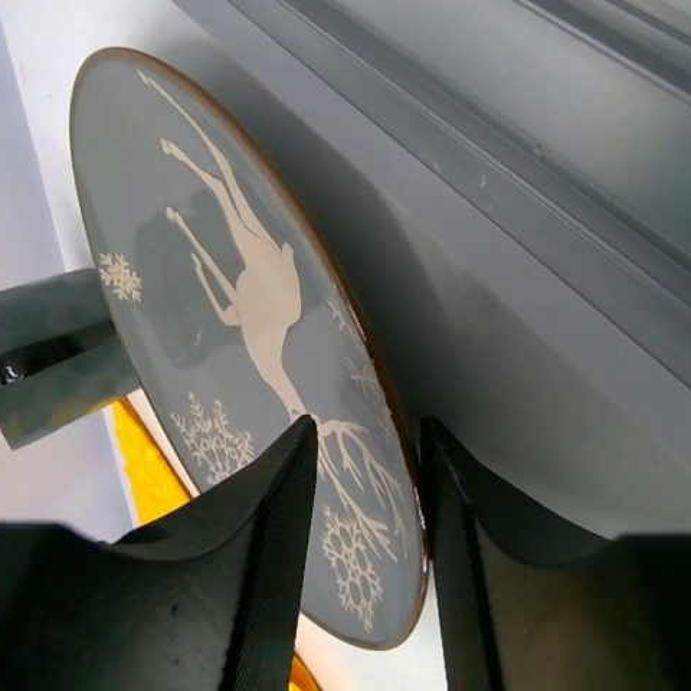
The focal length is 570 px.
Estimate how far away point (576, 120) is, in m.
0.097
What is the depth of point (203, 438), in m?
0.252
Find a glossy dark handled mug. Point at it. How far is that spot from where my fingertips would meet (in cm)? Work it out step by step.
Where the fingertips would meet: at (365, 413), depth ≈ 14.9 cm
Glossy dark handled mug: at (39, 346), depth ≈ 28.5 cm
Forward = object depth - fingertip depth = 28.5 - 14.9 = 13.6 cm
Right of the fingertips ≈ -16.9 cm
Down from the fingertips ≈ -1.7 cm
Straight-line distance = √(forward² + right² + down²) = √(13.6² + (-16.9)² + (-1.7)²) = 21.8 cm
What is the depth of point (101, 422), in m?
0.653
